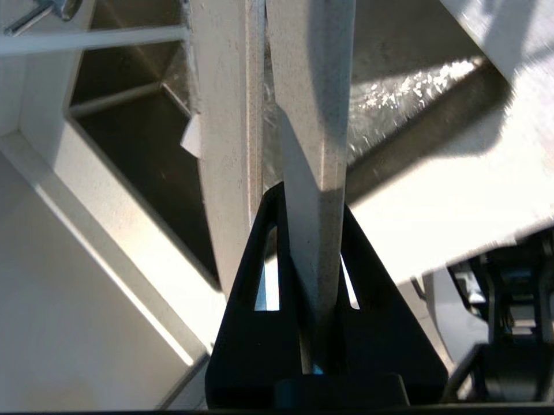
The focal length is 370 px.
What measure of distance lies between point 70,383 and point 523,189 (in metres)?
0.680

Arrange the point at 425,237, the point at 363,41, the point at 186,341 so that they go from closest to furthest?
the point at 425,237, the point at 363,41, the point at 186,341

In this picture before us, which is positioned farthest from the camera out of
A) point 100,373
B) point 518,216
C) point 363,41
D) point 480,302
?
point 480,302

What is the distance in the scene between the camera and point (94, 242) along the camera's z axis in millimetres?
699

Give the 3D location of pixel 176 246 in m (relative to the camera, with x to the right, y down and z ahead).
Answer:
(-0.170, 0.065, 0.625)

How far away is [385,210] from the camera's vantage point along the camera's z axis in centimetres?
38.0

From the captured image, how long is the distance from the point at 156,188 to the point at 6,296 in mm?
297

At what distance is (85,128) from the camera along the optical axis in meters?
0.616

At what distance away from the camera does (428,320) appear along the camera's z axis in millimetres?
1179

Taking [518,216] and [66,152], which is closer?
[518,216]

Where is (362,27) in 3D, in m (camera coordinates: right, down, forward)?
(0.117, -0.247, 0.515)

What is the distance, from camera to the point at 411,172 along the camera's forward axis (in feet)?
1.151

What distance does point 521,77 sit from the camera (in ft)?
0.898

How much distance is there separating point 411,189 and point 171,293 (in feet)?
1.678

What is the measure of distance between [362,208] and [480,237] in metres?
0.112

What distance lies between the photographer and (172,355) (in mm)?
706

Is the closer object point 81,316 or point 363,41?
point 363,41

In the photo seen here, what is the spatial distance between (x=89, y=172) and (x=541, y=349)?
3.068ft

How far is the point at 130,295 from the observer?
0.704 m

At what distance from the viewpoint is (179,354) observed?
0.715 metres

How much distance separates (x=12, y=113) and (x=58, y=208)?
0.189m

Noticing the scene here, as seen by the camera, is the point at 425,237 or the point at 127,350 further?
the point at 127,350

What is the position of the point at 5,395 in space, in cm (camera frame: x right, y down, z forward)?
(-40.4, 28.0, 53.5)
